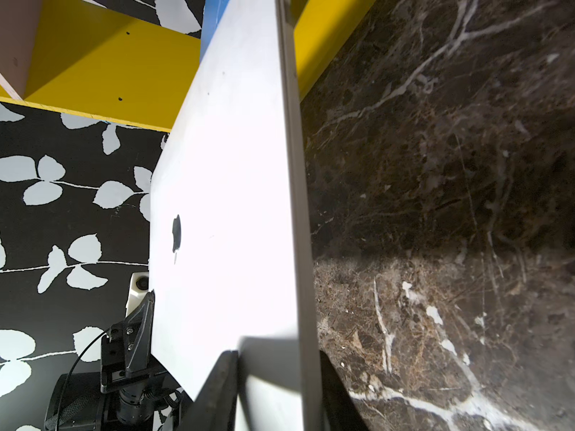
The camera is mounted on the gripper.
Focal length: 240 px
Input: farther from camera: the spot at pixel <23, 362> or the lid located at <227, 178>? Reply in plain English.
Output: Looks like the spot at pixel <23, 362>.
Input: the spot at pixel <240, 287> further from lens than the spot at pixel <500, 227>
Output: No
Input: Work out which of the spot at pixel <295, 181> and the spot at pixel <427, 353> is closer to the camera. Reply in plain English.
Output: Going with the spot at pixel <295, 181>.
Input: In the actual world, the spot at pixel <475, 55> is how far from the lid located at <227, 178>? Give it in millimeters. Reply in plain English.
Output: It comes to 180 mm.
